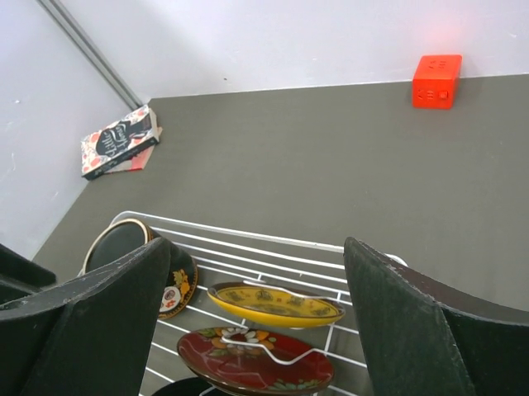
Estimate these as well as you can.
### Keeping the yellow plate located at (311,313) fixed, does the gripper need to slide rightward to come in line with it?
yes

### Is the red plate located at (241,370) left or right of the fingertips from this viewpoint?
left

